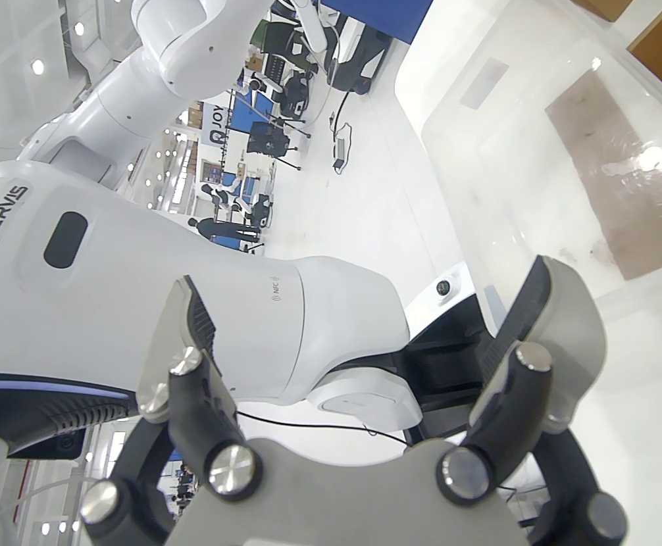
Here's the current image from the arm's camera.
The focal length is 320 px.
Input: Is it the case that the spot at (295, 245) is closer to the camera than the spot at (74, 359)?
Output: no
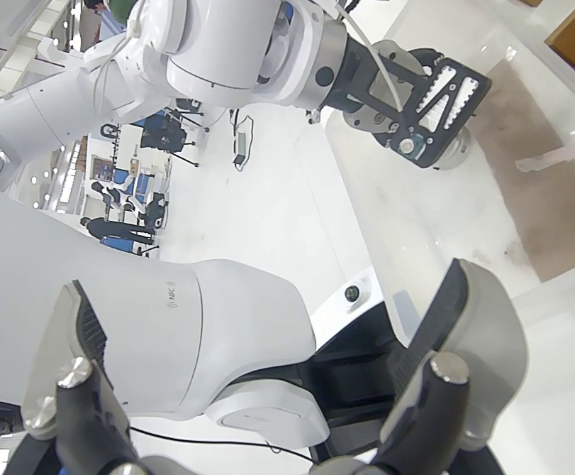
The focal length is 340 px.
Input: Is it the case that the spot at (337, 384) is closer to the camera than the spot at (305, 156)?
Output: yes
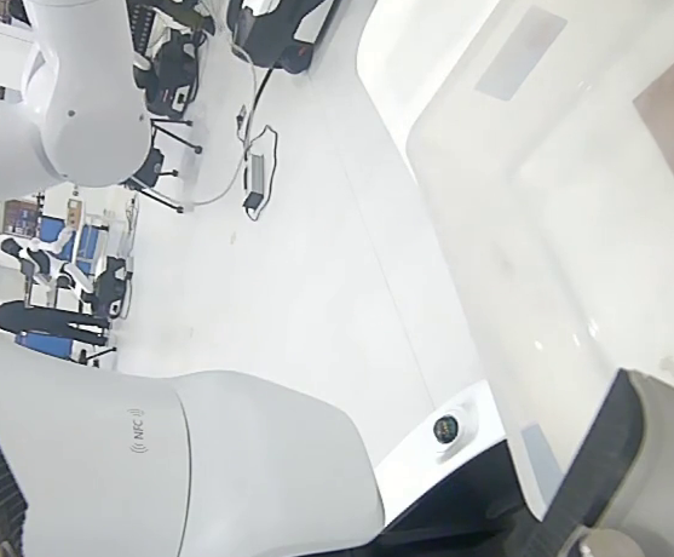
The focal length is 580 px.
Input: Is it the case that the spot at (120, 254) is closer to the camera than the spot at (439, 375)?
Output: no
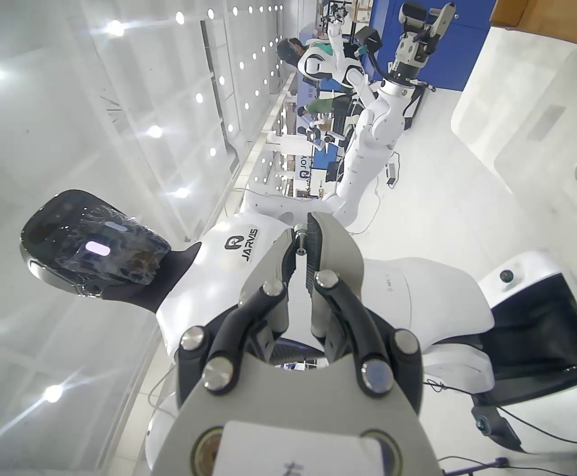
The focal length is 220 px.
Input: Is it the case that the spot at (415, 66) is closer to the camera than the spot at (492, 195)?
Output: yes
